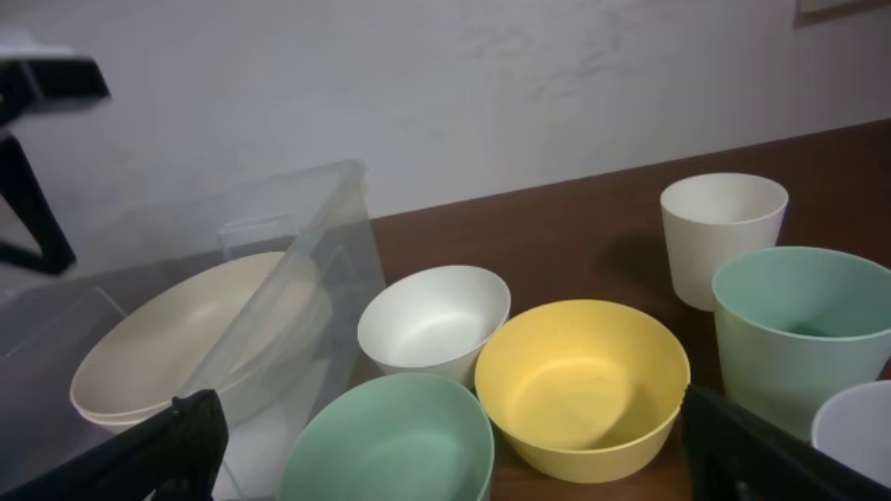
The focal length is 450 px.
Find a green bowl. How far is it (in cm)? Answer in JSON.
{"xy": [394, 446], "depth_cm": 29.6}
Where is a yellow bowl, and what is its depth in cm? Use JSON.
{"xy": [582, 366], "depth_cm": 31.7}
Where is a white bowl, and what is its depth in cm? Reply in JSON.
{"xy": [432, 320], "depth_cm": 40.2}
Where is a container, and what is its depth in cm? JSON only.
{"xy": [293, 213], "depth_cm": 44.1}
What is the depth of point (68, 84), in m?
0.263
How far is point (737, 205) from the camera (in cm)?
33.7
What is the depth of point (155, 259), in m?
0.486
